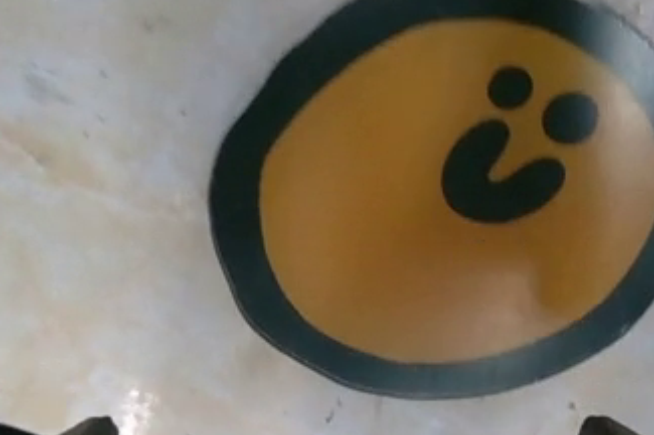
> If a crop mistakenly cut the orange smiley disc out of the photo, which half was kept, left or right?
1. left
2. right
1.
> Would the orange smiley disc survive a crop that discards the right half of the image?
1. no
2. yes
1.
